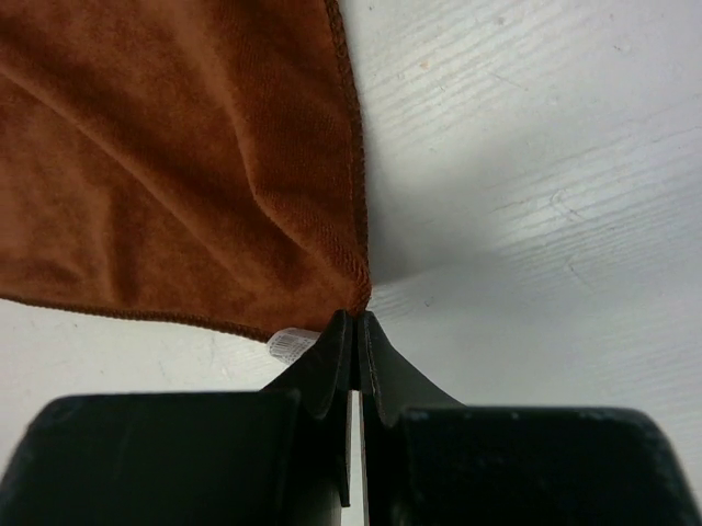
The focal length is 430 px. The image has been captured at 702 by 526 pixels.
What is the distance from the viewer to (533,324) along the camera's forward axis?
0.170 meters

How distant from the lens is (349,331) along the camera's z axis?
0.400 ft

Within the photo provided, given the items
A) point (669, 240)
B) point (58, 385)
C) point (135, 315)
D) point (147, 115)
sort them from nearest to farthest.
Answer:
point (669, 240), point (147, 115), point (135, 315), point (58, 385)

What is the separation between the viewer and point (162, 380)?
0.759 feet

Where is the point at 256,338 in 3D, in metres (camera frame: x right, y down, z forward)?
(-0.050, 0.033, 0.208)

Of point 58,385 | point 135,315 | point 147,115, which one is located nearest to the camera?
point 147,115

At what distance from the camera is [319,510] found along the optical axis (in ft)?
0.199

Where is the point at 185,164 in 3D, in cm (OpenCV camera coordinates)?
(-7.8, -4.7, 19.3)

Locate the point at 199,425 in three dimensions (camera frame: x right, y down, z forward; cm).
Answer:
(-1.2, 1.2, 3.3)

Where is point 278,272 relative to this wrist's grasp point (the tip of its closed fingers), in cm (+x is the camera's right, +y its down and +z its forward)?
(-3.5, -1.7, 4.3)

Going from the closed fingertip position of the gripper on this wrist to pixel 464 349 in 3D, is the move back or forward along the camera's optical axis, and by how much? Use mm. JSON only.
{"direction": "forward", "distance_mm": 31}

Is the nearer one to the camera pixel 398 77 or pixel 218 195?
pixel 398 77

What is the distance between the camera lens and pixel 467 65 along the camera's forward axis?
14.9 cm

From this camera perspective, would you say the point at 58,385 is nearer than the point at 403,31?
No

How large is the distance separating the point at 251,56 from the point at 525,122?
0.104 m

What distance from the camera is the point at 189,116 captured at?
18.6 cm

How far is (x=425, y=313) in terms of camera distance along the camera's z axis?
18.1cm

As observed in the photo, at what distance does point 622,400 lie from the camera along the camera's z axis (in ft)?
0.558

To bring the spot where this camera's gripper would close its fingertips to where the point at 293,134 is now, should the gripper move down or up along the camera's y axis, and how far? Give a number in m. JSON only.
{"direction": "up", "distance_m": 0.072}

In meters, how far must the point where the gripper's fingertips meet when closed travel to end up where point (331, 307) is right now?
0.041

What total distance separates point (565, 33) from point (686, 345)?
12.0cm

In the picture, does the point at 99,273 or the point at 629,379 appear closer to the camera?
the point at 629,379

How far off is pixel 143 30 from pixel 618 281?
212mm

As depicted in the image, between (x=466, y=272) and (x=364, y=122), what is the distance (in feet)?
0.230

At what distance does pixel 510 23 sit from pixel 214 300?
17.2 cm

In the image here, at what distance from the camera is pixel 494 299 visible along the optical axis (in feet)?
0.561

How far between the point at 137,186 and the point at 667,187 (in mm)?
222
